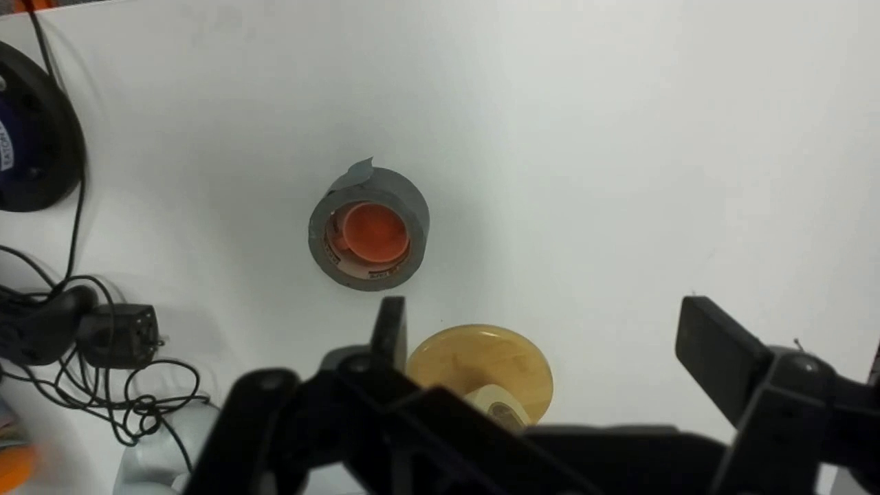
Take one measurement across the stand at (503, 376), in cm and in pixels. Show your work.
Actual span ≈ 15.4 cm
Endpoints: (427, 338), (551, 400)
Apparent span = √((551 - 427)² + (400 - 338)²) = 139 px
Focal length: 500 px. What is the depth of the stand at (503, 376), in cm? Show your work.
Distance = focal length · actual span / apparent span = 500 · 15.4 / 139 = 55.4 cm
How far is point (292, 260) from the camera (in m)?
0.508
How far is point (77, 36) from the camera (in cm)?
42.6
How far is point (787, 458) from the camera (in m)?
0.079
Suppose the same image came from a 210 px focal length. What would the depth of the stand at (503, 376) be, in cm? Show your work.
Distance = focal length · actual span / apparent span = 210 · 15.4 / 139 = 23.3 cm
